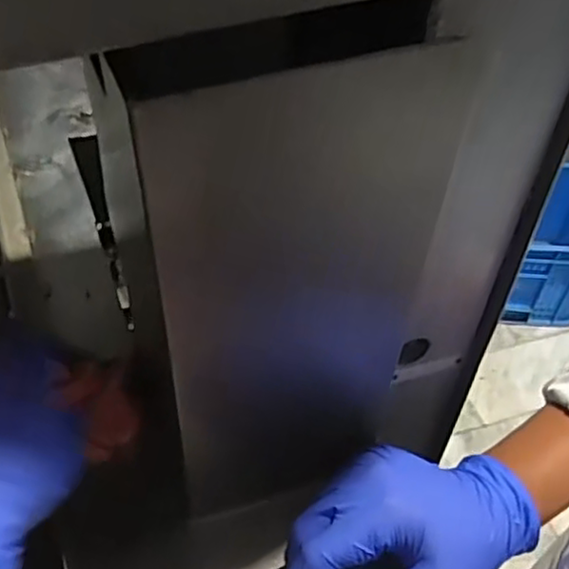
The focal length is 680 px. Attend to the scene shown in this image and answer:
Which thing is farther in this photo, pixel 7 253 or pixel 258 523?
pixel 7 253

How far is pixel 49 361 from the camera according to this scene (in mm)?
438

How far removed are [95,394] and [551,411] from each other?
0.278 meters

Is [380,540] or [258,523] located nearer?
[380,540]

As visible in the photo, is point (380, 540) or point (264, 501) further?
point (264, 501)

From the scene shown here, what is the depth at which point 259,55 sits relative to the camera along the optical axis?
21.8 cm

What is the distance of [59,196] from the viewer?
0.598 metres

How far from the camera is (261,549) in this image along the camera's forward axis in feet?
1.254

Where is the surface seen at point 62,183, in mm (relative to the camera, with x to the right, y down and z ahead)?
(-193, -83, 604)

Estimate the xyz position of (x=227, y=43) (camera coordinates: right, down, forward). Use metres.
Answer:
(-0.017, -0.067, 0.214)

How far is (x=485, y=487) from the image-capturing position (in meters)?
0.353

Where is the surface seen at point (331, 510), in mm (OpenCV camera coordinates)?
(23, 113, 327)

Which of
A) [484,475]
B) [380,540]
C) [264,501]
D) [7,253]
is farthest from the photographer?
[7,253]

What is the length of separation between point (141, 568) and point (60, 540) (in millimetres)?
48

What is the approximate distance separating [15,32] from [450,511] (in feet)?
0.885

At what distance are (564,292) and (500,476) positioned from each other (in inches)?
59.33

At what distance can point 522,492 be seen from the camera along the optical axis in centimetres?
34.9

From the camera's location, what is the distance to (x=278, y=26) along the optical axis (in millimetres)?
218

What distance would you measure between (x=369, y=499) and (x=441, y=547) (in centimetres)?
4.0

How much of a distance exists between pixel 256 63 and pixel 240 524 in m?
0.273

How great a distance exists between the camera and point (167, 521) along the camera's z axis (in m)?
0.381

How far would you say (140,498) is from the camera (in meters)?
0.389

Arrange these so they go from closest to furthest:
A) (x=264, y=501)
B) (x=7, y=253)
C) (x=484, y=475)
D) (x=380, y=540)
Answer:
(x=380, y=540)
(x=484, y=475)
(x=264, y=501)
(x=7, y=253)
